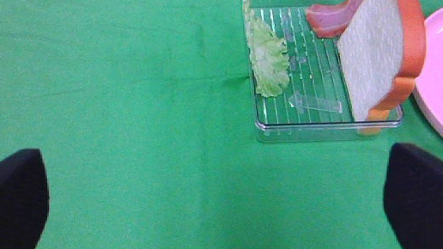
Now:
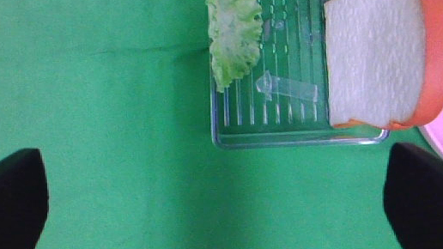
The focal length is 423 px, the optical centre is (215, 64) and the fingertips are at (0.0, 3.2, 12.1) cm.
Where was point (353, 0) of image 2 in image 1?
[353, 23]
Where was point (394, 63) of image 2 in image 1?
[385, 37]
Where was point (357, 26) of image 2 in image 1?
[360, 38]
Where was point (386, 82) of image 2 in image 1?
[384, 55]
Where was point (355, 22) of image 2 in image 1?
[358, 37]
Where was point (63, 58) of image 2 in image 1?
[137, 85]
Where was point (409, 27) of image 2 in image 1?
[387, 5]
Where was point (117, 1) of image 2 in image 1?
[178, 48]
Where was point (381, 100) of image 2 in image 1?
[384, 72]
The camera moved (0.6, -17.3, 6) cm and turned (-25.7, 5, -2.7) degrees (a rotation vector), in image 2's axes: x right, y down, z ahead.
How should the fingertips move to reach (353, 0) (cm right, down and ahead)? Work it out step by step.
Same point in image 1: (353, 23)
Lens distortion: small
Corrected for the turn = (353, 23) rotated by (25.7, -5, 2.7) degrees = (338, -181)
Disparity in y = -181 − 0 = -181 px
Pixels from centre = -181 − 64 = -245 px
Depth = (focal length × move down − pixels from centre × move ahead) ÷ disparity = (423 × (-17.3) − (-245) × 6) ÷ (-181) = (-7317.9 − (-1470)) ÷ (-181) = -5847.9 ÷ (-181) = 32.3 cm
Right of the camera = (x − centre x) × depth ÷ focal length = (353 − 215) × 32.3 ÷ 423 = 10.5 cm
Down from the camera = (y − centre y) × depth ÷ focal length = (0 − 64) × 32.3 ÷ 423 = -4.9 cm
Offset = (right, down, depth) − fingertips = (10.5, -4.9, 32.3) − (0.0, 3.2, 12.1) = (10.5, -8.1, 20.2) cm
Would the fingertips close on that exact spot? no
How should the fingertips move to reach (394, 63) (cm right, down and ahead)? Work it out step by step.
Same point in image 1: (385, 37)
Lens distortion: small
Corrected for the turn = (385, 37) rotated by (25.7, -5, 2.7) degrees = (369, -160)
Disparity in y = -160 − 63 = -223 px
Pixels from centre = -160 − 64 = -224 px
Depth = (focal length × move down − pixels from centre × move ahead) ÷ disparity = (423 × (-17.3) − (-224) × 6) ÷ (-223) = (-7317.9 − (-1344)) ÷ (-223) = -5973.9 ÷ (-223) = 26.8 cm
Right of the camera = (x − centre x) × depth ÷ focal length = (394 − 215) × 26.8 ÷ 423 = 11.3 cm
Down from the camera = (y − centre y) × depth ÷ focal length = (63 − 64) × 26.8 ÷ 423 = -0.1 cm
Offset = (right, down, depth) − fingertips = (11.3, -0.1, 26.8) − (0.0, 3.2, 12.1) = (11.3, -3.3, 14.7) cm
Would the fingertips close on that exact spot? no
